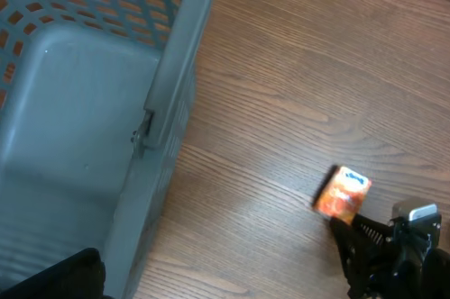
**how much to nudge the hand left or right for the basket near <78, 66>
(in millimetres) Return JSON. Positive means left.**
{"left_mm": 239}

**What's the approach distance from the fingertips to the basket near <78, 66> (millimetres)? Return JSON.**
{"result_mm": 354}

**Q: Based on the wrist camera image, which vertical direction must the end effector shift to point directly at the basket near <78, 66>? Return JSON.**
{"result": "up"}

